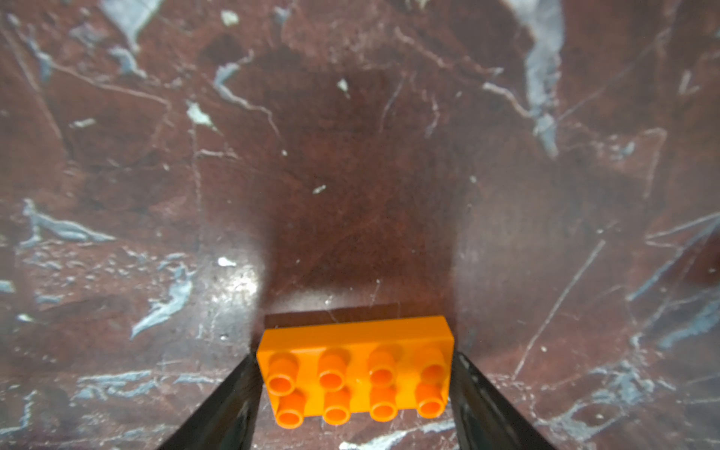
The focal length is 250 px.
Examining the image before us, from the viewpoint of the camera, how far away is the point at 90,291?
83 millimetres

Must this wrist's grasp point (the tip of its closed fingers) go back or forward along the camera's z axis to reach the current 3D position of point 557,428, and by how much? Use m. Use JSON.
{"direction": "forward", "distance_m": 0.020}

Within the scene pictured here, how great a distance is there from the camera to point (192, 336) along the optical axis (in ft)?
0.30

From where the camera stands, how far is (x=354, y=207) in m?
0.07

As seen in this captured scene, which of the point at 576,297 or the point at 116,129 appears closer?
the point at 116,129

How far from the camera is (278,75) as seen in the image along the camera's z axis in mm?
61

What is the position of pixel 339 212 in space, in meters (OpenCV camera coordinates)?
(-0.004, -0.002, 0.075)

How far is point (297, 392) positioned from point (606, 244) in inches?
4.42

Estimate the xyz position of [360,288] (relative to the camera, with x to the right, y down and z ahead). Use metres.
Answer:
(0.002, 0.021, 0.085)

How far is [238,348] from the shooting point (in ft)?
0.31

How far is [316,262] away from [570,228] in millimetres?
80

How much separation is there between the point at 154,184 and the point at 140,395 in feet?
0.29

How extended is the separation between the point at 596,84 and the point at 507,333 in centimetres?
7.7

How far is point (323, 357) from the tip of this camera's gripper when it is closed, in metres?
0.02

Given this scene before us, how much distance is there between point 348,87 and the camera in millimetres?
62

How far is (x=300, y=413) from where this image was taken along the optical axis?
0.09 m

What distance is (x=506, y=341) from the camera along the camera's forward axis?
9.5 cm

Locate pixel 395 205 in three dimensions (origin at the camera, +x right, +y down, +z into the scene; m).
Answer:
(0.012, -0.004, 0.074)

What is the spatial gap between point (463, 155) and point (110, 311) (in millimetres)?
123

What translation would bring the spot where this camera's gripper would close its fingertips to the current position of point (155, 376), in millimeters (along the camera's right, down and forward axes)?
(-78, 6, 3)

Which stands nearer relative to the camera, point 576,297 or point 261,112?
point 261,112

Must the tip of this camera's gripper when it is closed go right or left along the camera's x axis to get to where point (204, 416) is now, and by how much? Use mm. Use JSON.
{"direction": "left", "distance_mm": 39}

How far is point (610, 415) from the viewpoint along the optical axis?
11.3 cm

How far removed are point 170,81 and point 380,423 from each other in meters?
0.14
